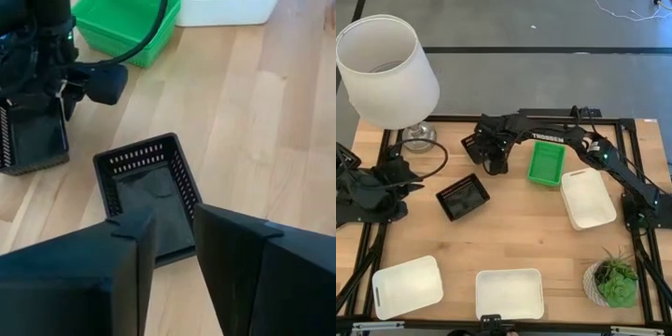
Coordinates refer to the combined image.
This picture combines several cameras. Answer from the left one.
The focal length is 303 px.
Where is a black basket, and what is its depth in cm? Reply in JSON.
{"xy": [148, 187], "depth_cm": 42.1}
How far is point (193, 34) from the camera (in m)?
0.55
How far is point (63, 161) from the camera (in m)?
0.43
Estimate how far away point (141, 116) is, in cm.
48.4
